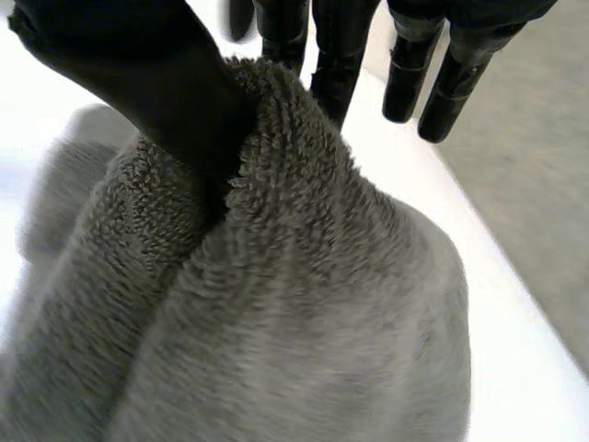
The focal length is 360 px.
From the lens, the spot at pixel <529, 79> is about 66.8 centimeters away.
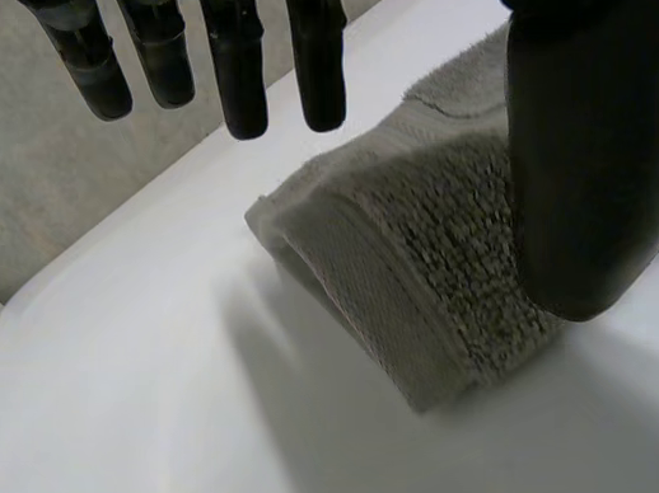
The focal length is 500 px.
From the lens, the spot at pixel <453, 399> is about 14.2 centimeters away.
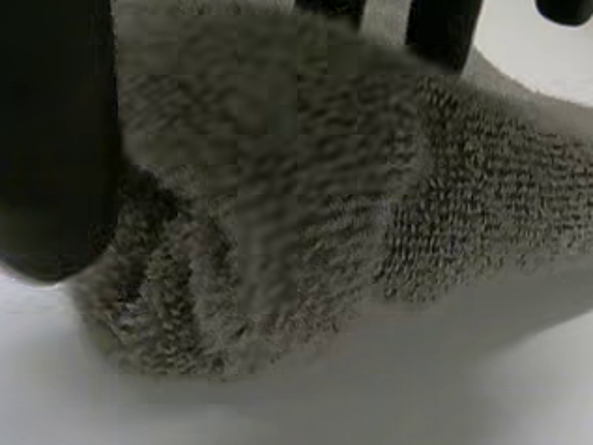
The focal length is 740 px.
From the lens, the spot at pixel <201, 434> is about 19.2 centimeters away.
